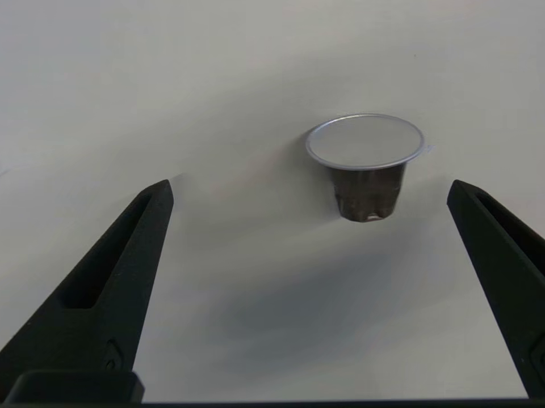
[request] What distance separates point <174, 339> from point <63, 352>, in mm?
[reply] That's roughly 99 millimetres.
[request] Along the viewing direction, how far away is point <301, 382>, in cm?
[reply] 16.6 centimetres or so.
